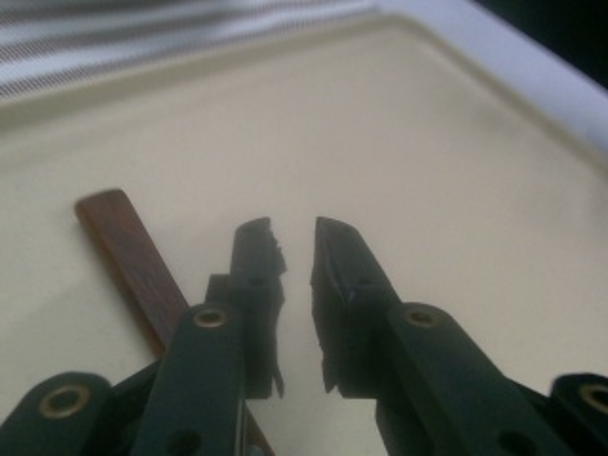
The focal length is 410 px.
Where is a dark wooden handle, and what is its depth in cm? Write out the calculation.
Location: (126, 251)
Opposite edges: (115, 280), (160, 255)
Size in the image = √((160 - 115)² + (280 - 255)²) = 51 px
True size ≈ 1.5 cm
Distance from the camera = focal length × true size / size in the image = 410 × 1.5 / 51 = 12.1 cm
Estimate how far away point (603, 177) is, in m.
0.298
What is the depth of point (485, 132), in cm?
28.1
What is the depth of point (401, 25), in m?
0.330
